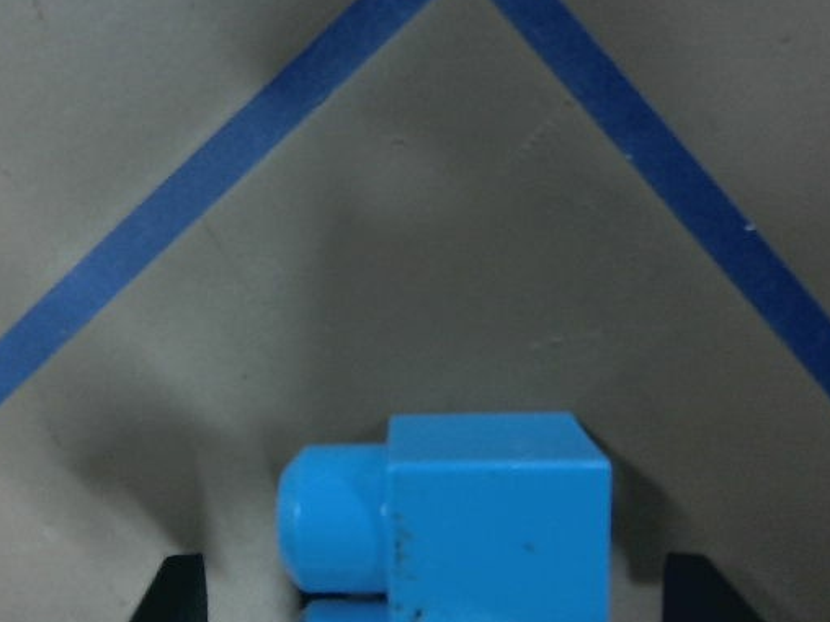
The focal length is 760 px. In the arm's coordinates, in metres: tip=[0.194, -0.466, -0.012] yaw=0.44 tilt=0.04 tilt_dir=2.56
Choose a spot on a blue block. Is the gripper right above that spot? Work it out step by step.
Blue block: at (500, 523)
Where the gripper would land: (440, 568)
Gap right in the picture ≈ 0.009 m
Gap up in the picture ≈ 0.023 m
Picture right, in the arm's axes = (cos(yaw), sin(yaw)) = (cos(0.44), sin(0.44)) = (0.905, 0.426)
Picture up, in the arm's axes = (-sin(yaw), cos(yaw)) = (-0.426, 0.905)
Move = gap right × picture right + gap up × picture up = 0.009 × (0.905, 0.426) + 0.023 × (-0.426, 0.905) = (-0.002, 0.025) m
New position = tip + move = (0.194, -0.466) + (-0.002, 0.025) = (0.192, -0.441) m
Distance to move = √((-0.002)² + 0.025²) = 0.025 m
Lined up (within 0.02 m)? 0.025 ≥ 0.02, so no
